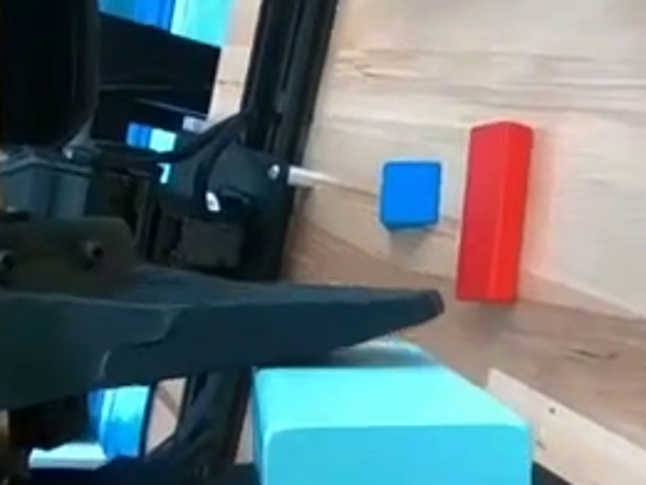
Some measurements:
If the red bar and the blue block @ x=392, y=446 swapped places, would the red bar end up farther left in the picture?

yes

If the red bar should be pushed toward the blue block @ x=392, y=446, do the fingers go on its right or left side in the camera image?

right

